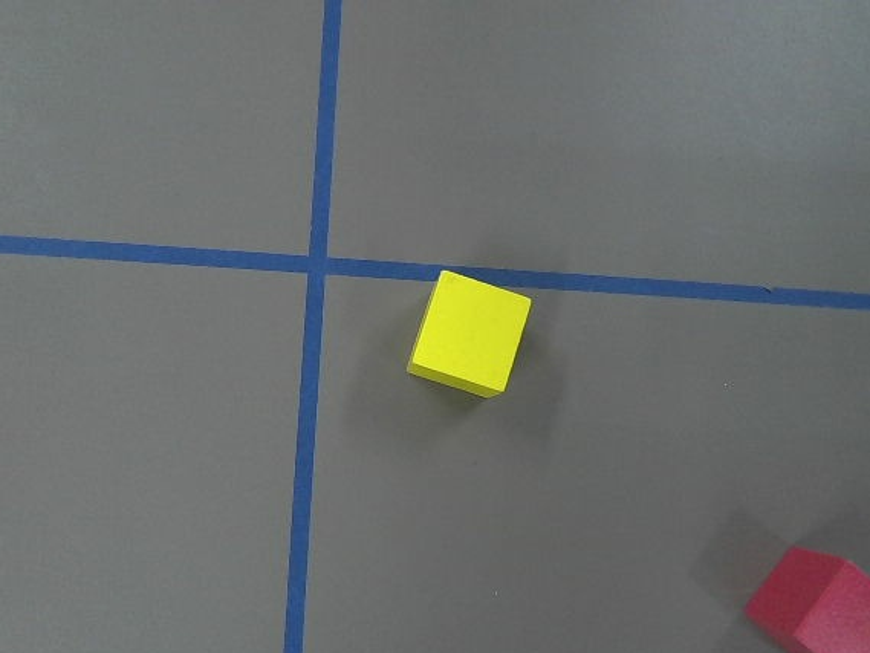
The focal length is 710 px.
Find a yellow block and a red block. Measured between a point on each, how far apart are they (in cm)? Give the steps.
Yellow block: at (471, 328), depth ≈ 35.8 cm
Red block: at (818, 604), depth ≈ 36.0 cm
Difference across the image ≈ 22.6 cm
Depth difference = 36.0 − 35.8 = 0.2 cm
Distance = √(difference across the image² + depth difference²) = √(22.6² + 0.2²) = 22.6 cm
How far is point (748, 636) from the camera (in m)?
0.407
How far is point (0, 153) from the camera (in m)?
0.394
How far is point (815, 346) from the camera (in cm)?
42.4
